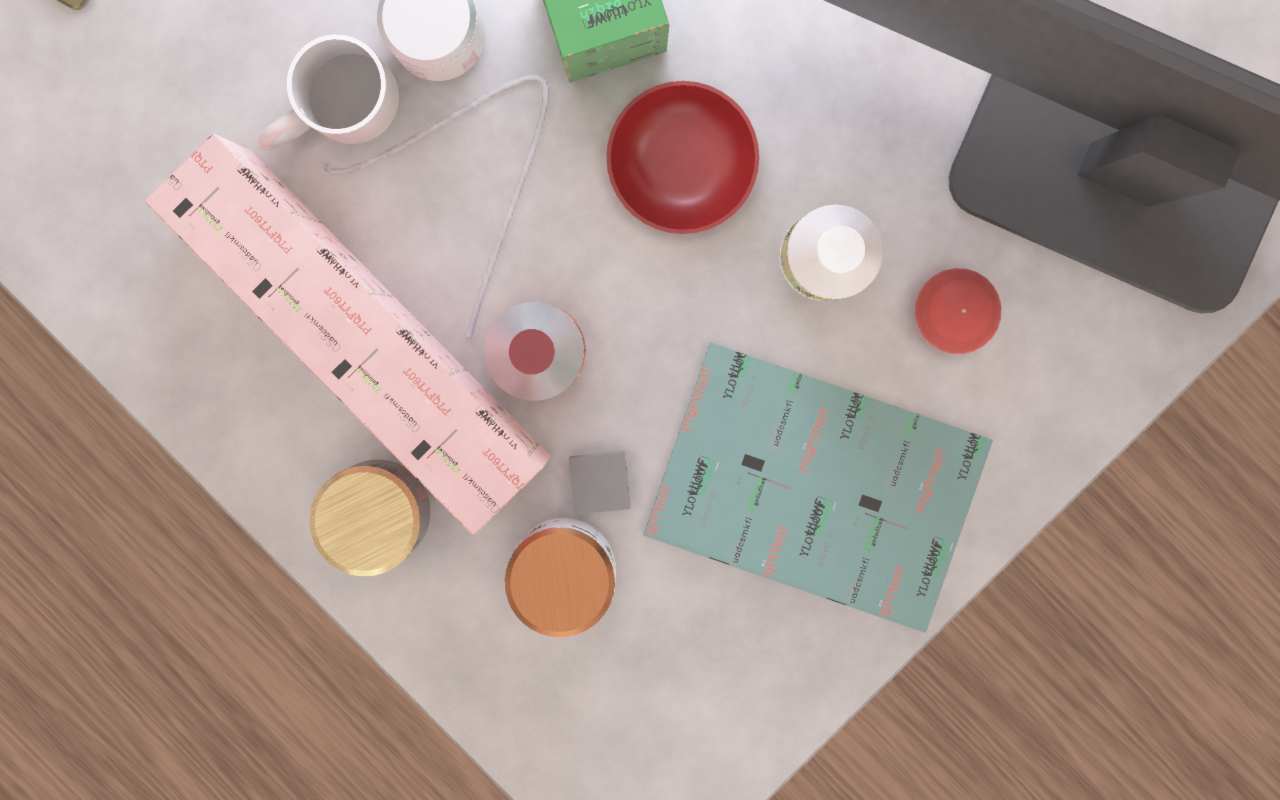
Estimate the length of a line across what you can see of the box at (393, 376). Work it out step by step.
Actual span ≈ 30.1 cm
Endpoints: (183, 162), (512, 496)
Span in the image = √((512 − 183)² + (496 − 162)²) = 469 px
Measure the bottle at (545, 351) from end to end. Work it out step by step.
Actual span ≈ 6.7 cm
Endpoints: (485, 351), (585, 351)
Span in the image = 585 − 485 = 100 px
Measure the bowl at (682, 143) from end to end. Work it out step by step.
Actual span ≈ 10.6 cm
Endpoints: (682, 81), (682, 233)
Span in the image = 233 − 81 = 152 px
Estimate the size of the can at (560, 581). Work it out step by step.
Actual span ≈ 7.9 cm
Endpoints: (560, 518), (560, 636)
Span in the image = 636 − 518 = 118 px
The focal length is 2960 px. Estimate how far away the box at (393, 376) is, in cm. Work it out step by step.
Depth = focal length × actual span ÷ span in the image = 2960 × 30.1 ÷ 469 = 190.0 cm
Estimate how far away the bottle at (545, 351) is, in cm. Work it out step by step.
Depth = focal length × actual span ÷ span in the image = 2960 × 6.7 ÷ 100 = 198.3 cm
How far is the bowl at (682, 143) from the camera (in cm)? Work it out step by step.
Depth = focal length × actual span ÷ span in the image = 2960 × 10.6 ÷ 152 = 206.4 cm
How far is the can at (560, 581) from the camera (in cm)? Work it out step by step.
Depth = focal length × actual span ÷ span in the image = 2960 × 7.9 ÷ 118 = 198.2 cm
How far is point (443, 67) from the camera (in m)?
1.988
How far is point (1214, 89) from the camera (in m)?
1.636
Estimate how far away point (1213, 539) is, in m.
2.869
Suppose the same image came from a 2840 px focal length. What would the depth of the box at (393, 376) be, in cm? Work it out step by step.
Depth = focal length × actual span ÷ span in the image = 2840 × 30.1 ÷ 469 = 182.3 cm
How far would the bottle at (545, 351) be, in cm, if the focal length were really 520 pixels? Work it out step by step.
Depth = focal length × actual span ÷ span in the image = 520 × 6.7 ÷ 100 = 34.8 cm
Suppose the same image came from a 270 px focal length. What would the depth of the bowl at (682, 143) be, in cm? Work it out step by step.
Depth = focal length × actual span ÷ span in the image = 270 × 10.6 ÷ 152 = 18.8 cm
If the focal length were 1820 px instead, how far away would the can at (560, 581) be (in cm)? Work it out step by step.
Depth = focal length × actual span ÷ span in the image = 1820 × 7.9 ÷ 118 = 121.8 cm
